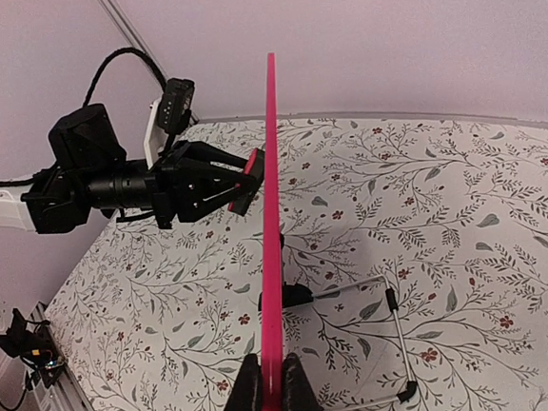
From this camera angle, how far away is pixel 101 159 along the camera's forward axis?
315 millimetres

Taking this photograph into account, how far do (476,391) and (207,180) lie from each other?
0.347m

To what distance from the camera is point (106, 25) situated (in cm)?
73.7

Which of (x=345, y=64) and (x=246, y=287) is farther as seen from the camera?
(x=345, y=64)

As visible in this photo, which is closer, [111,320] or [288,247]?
[288,247]

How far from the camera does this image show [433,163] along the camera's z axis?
1.472 feet

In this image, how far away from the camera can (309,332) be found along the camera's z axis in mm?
369

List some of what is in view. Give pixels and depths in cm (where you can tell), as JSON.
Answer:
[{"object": "pink strip", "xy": [271, 221], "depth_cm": 12.6}, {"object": "metal wire stand", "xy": [402, 345]}]

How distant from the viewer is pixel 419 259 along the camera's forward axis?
1.198ft

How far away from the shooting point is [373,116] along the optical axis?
593 mm

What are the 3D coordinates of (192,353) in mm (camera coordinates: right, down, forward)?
(-114, 210, 417)

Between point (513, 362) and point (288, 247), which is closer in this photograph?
point (513, 362)

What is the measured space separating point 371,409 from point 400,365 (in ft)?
0.179

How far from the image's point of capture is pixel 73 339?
548mm

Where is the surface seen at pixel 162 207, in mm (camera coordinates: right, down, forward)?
(-113, 3, 316)

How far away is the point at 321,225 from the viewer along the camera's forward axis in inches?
18.67

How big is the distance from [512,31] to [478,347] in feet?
1.387

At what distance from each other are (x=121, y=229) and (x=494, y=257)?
0.763m
